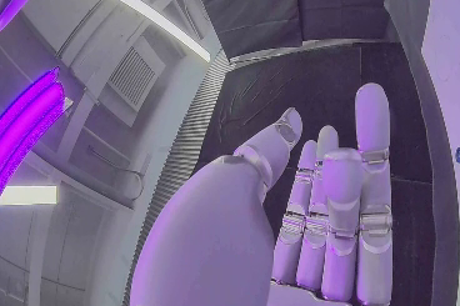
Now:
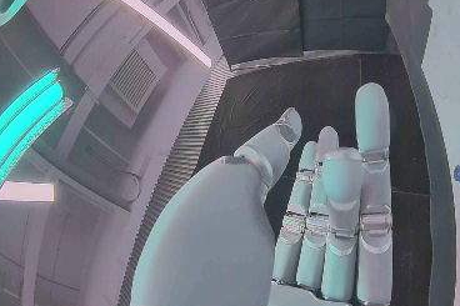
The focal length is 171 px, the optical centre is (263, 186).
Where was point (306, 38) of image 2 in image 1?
[305, 27]
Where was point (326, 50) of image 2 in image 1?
[325, 40]
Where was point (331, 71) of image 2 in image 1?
[331, 61]
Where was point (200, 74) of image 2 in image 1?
[199, 68]
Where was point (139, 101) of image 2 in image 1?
[138, 99]
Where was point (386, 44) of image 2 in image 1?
[386, 31]
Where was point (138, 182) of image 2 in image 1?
[140, 180]
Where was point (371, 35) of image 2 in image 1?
[371, 23]
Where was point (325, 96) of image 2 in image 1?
[325, 86]
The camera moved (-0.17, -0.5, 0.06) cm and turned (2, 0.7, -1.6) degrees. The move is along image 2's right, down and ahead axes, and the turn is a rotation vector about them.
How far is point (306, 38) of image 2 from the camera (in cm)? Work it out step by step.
Same point in image 1: (305, 27)
Lens distortion: too large to triangulate
Depth by eye ≈ 98.6 cm
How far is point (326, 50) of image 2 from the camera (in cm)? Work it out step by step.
Same point in image 1: (325, 40)
Lens distortion: too large to triangulate
Depth by eye ≈ 104.2 cm
